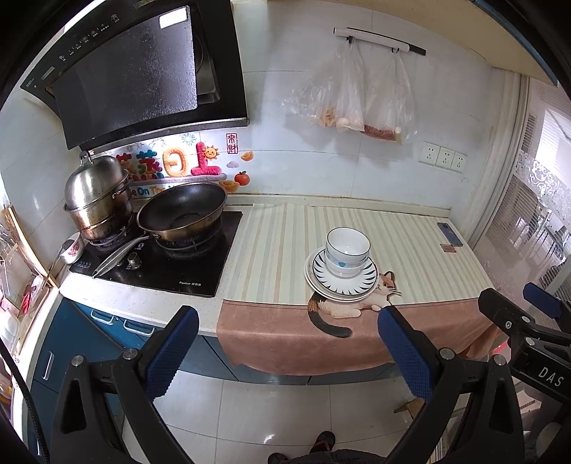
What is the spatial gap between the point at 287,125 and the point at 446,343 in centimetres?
91.6

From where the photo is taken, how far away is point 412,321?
1.621 ft

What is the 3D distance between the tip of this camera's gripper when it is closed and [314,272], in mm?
442

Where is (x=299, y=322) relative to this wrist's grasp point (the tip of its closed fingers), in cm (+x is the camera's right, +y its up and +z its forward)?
(3.1, -15.5, 37.3)

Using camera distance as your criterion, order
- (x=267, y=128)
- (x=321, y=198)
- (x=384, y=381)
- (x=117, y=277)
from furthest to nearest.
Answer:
(x=384, y=381), (x=321, y=198), (x=267, y=128), (x=117, y=277)

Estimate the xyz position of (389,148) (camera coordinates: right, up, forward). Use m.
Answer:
(0.392, 0.364, 0.711)

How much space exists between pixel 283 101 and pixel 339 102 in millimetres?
171

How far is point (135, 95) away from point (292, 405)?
1442 mm

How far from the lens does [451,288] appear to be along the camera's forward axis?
569 mm

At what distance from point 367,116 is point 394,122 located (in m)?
0.091

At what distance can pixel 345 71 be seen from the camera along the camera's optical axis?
0.491 metres

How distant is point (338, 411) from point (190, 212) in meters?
1.187

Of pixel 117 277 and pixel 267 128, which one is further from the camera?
pixel 267 128

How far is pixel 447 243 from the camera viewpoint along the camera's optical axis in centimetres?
73.9

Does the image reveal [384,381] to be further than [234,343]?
Yes

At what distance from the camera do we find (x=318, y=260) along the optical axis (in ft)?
2.006

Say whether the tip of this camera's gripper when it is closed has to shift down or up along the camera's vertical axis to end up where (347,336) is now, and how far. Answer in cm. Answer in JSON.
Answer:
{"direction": "down", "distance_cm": 18.5}

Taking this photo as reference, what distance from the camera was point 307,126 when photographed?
26.91 inches

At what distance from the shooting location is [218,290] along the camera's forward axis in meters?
0.567

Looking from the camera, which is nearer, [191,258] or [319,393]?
[191,258]

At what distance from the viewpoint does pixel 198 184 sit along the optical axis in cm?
72.6

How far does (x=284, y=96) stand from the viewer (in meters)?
0.609

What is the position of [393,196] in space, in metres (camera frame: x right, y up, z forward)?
(0.459, 0.204, 0.854)

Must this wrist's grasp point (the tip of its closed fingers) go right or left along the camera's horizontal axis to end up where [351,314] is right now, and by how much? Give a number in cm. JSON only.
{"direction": "right", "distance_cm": 16.4}

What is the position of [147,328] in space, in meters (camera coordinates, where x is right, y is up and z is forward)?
(-0.412, -0.250, 0.516)

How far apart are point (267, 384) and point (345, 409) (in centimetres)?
45.5

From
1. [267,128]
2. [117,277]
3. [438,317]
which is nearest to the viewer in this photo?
[438,317]
